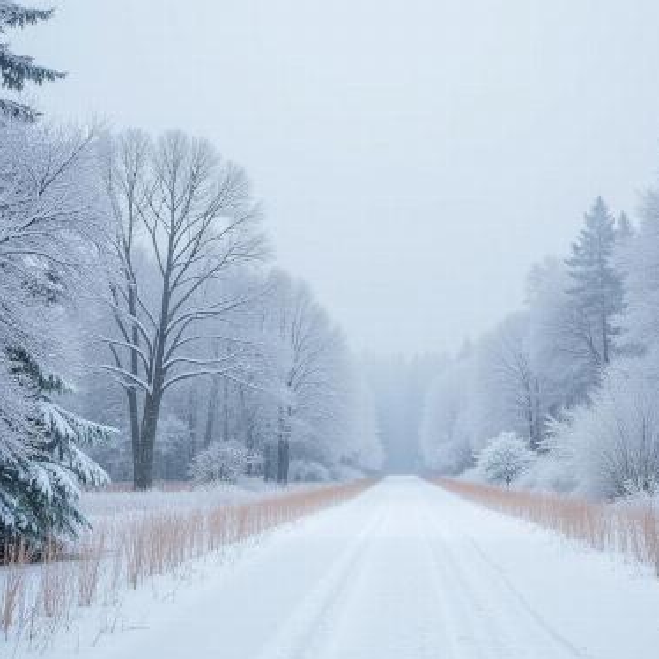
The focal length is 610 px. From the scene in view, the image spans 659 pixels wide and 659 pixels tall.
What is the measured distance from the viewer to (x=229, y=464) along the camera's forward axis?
3056cm

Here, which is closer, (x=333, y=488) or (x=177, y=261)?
(x=177, y=261)

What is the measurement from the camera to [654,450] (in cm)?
1618

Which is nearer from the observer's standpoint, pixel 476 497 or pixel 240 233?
pixel 240 233

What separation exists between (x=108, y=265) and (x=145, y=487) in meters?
13.1

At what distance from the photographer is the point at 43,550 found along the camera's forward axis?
31.1 ft

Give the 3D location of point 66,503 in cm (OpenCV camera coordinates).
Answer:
(-380, 251, 938)

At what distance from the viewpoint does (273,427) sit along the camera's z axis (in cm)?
3728

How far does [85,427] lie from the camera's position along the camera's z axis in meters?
10.3

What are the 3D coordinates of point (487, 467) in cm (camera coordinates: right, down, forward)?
(942, 816, 3579)

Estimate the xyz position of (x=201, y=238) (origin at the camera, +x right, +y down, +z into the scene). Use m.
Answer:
(-4.43, -3.23, 21.77)

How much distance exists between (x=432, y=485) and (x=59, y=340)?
5128cm

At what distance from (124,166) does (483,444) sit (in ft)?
118

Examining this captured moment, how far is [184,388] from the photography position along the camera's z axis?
42.5 metres

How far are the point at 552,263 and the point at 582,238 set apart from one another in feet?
29.9

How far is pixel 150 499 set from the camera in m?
19.4

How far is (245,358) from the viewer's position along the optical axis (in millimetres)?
22951

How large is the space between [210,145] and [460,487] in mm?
27609

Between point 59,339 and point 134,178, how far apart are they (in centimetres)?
1346

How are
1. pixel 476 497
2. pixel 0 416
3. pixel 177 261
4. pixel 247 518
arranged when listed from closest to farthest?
pixel 0 416 → pixel 247 518 → pixel 177 261 → pixel 476 497

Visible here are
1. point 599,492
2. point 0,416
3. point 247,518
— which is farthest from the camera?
point 599,492

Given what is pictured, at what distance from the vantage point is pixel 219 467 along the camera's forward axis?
30.3 m

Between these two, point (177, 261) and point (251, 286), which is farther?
point (251, 286)
